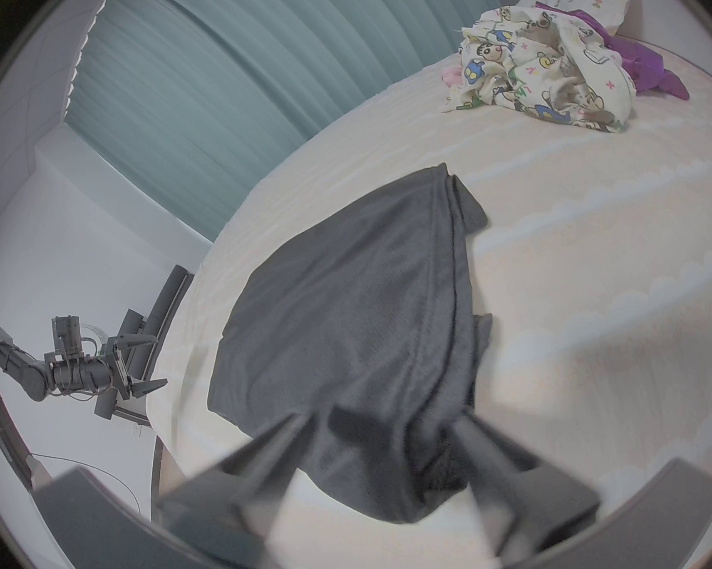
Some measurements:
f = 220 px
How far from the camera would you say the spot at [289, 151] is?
1469mm
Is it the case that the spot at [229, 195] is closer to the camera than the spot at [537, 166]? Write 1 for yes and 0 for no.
0
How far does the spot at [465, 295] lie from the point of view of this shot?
116mm
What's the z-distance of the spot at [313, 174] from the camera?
496mm
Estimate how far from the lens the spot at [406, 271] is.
154mm
